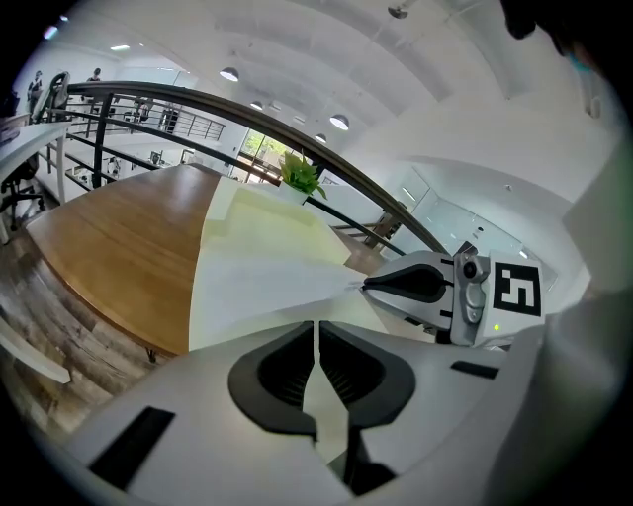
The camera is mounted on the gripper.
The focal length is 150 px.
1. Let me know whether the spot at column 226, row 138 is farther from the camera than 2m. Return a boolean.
True
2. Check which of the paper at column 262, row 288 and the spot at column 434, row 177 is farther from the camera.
spot at column 434, row 177
